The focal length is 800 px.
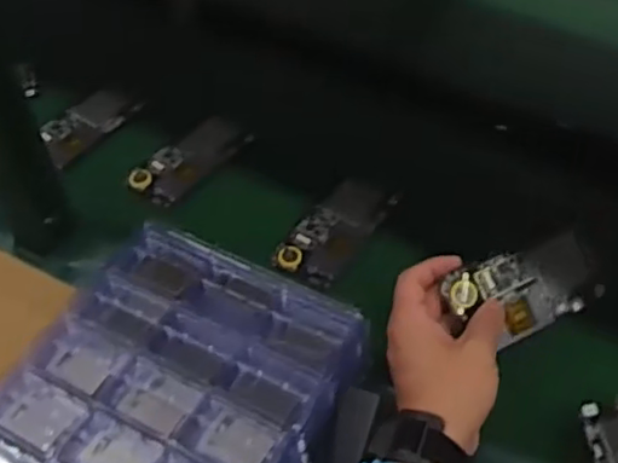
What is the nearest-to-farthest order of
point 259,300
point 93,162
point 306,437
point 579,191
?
point 306,437 → point 259,300 → point 93,162 → point 579,191

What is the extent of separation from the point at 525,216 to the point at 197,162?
38.9cm

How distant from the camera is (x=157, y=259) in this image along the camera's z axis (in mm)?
635

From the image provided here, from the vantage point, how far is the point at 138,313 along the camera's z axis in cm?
60.5

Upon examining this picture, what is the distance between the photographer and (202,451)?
53.6cm

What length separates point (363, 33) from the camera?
37.68 inches

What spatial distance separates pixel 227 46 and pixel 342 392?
48.2cm

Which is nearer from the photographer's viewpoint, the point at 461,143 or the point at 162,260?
the point at 162,260

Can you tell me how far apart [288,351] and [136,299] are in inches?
5.00

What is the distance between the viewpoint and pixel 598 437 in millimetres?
526

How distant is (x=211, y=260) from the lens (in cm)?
62.5

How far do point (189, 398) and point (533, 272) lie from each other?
26.9 cm

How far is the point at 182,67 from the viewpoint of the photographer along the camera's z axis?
34.50 inches

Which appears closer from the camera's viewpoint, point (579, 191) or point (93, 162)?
point (93, 162)

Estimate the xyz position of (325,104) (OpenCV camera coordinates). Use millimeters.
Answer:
(20, -147, 925)

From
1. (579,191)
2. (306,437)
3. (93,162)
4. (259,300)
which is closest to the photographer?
(306,437)

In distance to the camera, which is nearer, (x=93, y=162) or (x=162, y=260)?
(x=162, y=260)

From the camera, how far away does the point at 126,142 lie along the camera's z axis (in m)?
0.818

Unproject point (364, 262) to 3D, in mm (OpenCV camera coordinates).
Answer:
(49, 28, 702)

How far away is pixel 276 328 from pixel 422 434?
0.464 ft

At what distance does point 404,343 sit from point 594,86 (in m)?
0.526

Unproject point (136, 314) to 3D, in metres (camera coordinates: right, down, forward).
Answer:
(-0.130, 0.063, 0.604)

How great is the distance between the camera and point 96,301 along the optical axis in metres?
0.609
